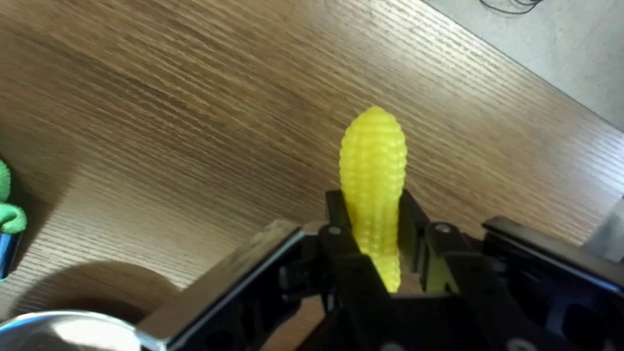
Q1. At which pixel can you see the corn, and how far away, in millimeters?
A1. (374, 166), 152 millimetres

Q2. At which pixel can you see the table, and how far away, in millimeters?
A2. (195, 161), 232 millimetres

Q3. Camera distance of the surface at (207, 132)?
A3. 226 millimetres

